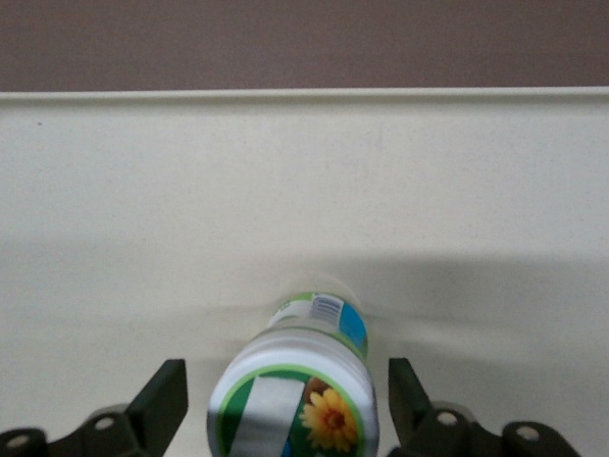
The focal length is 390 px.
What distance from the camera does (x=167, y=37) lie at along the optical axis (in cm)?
20.1

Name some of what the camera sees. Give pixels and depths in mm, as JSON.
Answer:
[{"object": "green gum", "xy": [294, 414], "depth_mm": 118}, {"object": "cream tray", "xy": [137, 190], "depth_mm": 208}]

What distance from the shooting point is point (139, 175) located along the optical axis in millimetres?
208

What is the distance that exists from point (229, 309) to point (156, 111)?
0.358ft

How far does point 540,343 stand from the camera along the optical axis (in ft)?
0.62

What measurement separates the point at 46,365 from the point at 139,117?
14.9 centimetres

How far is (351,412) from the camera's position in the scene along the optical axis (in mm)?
116

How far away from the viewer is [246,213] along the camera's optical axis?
0.20 metres

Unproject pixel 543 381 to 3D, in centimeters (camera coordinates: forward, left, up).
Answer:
(18.9, -11.8, -7.5)

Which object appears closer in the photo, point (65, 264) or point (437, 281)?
point (437, 281)

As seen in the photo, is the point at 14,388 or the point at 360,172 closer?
the point at 360,172

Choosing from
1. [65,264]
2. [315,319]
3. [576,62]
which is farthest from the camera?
[65,264]

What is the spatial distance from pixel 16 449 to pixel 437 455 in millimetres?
96

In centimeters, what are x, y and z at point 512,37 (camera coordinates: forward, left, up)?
(18.0, -9.7, 9.0)

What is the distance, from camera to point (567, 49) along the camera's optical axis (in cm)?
17.8

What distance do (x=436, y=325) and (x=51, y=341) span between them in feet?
0.69

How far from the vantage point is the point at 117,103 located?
0.21 meters

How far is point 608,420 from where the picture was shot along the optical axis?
18.6 cm
